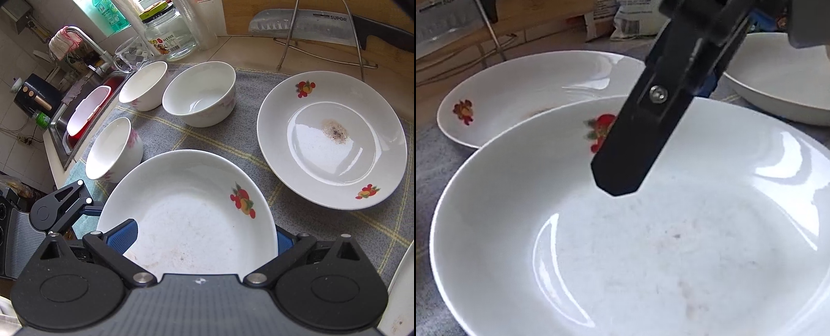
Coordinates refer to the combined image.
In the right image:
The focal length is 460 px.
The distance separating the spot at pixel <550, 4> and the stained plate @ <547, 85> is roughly 10.7 centimeters.
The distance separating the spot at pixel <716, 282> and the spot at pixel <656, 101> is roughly 7.6 centimeters.
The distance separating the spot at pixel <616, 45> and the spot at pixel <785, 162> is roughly 37.0 centimeters.
